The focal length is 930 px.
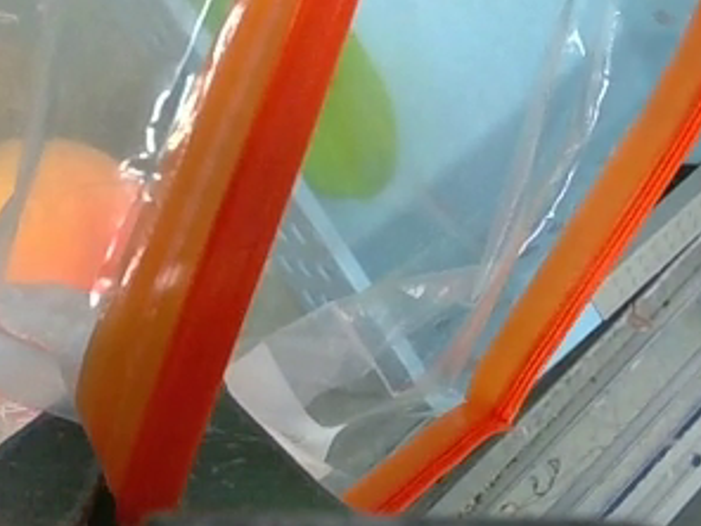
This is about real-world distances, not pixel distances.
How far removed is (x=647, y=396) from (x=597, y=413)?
0.03 meters

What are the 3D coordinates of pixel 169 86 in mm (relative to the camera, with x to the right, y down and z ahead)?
(-60, -58, 300)

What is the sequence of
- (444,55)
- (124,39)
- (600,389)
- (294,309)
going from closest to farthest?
(124,39), (294,309), (444,55), (600,389)

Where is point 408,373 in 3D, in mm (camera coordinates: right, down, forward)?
(20, 41, 356)

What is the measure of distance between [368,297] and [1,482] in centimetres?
27.4

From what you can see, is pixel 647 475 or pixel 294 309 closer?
pixel 294 309

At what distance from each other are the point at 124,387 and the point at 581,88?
0.35m

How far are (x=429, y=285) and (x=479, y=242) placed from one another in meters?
0.03

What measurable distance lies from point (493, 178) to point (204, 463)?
311 mm

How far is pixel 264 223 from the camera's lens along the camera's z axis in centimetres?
8.0

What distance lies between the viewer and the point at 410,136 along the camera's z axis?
36.7cm

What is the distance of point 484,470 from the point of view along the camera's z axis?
39.5cm

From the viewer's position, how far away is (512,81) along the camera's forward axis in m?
0.39

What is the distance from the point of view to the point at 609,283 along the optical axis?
309mm

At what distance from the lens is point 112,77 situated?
29.6 centimetres

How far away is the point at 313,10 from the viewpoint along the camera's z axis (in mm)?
78

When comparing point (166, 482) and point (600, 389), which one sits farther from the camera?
point (600, 389)

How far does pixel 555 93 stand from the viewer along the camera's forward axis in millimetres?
399

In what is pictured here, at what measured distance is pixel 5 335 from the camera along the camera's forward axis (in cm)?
28.7

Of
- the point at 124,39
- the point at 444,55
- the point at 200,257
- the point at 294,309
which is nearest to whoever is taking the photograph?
the point at 200,257

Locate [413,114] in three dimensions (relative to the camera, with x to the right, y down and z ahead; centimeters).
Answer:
(2.3, -5.8, 36.8)

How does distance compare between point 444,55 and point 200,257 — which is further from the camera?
point 444,55

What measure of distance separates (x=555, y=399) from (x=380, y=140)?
0.451ft
